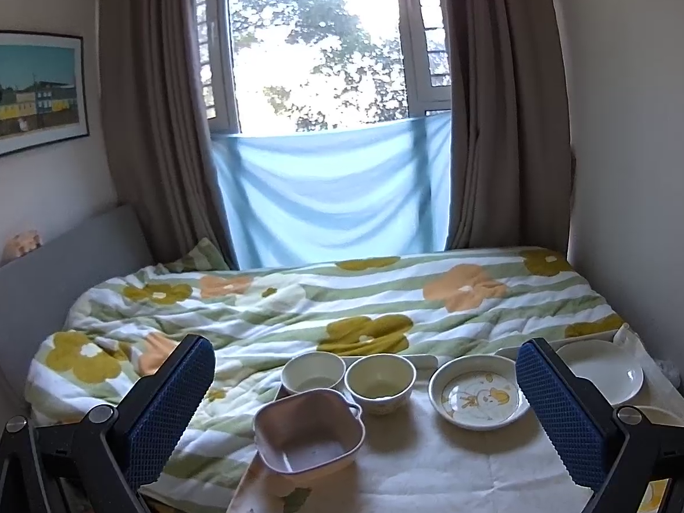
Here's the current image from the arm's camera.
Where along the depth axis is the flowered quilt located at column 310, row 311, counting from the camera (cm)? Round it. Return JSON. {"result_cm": 119}
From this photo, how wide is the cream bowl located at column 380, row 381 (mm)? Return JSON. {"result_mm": 112}
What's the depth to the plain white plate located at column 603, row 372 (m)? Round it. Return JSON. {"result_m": 0.51}
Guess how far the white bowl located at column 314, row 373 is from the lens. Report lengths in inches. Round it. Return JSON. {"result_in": 23}
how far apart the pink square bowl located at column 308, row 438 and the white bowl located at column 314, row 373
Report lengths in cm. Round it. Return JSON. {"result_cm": 13}
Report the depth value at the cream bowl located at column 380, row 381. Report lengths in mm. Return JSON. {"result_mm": 552}
